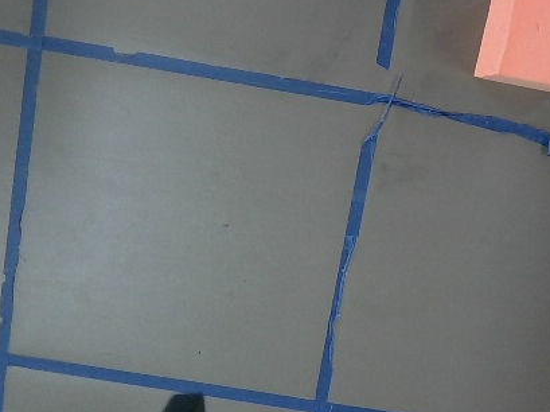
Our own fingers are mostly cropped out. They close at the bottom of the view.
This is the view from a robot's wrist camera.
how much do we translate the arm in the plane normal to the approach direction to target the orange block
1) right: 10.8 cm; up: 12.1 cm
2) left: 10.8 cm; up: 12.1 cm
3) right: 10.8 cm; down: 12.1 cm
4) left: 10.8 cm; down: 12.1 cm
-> 1
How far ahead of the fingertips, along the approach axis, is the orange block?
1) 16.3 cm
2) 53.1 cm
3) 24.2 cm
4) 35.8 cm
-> 3
